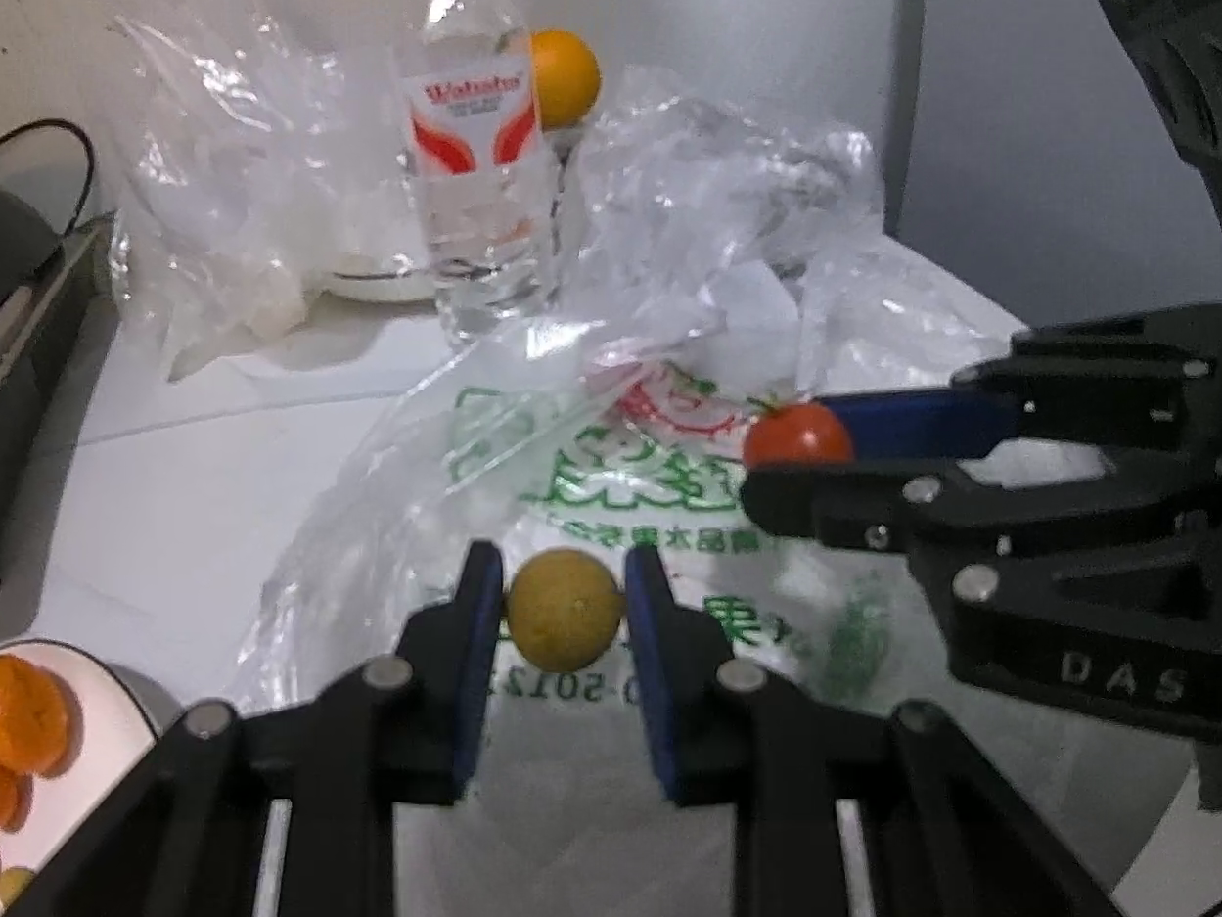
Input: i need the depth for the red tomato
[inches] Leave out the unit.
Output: 5.3
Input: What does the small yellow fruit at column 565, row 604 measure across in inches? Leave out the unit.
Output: 1.0
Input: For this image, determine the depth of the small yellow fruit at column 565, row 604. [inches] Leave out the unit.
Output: 4.4
